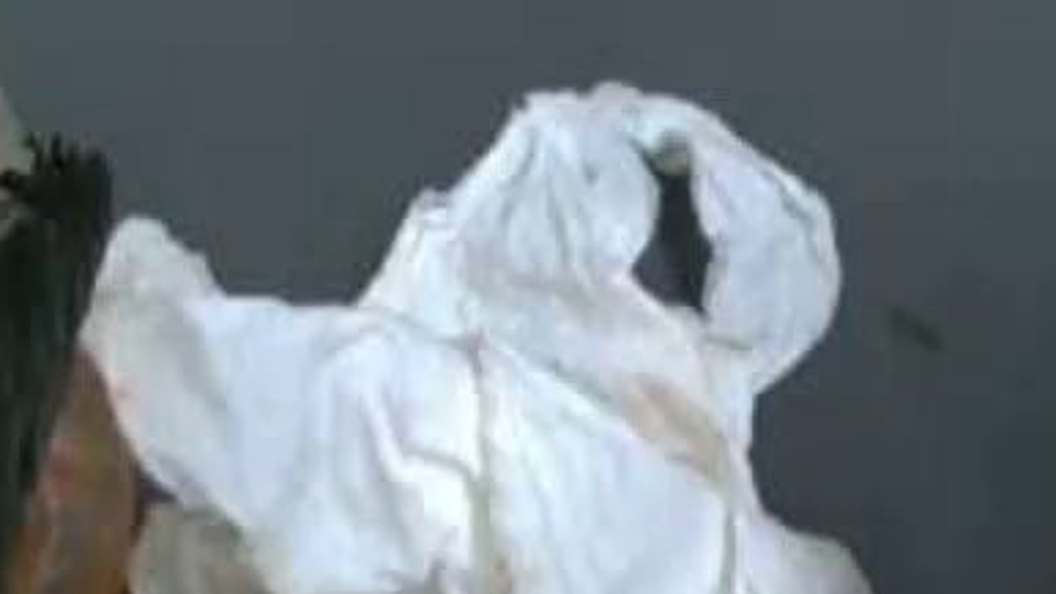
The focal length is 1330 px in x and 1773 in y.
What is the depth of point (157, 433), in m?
0.13
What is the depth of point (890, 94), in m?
0.22
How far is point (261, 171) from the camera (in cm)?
19.8
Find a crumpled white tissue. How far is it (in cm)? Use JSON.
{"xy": [491, 584], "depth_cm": 13.4}
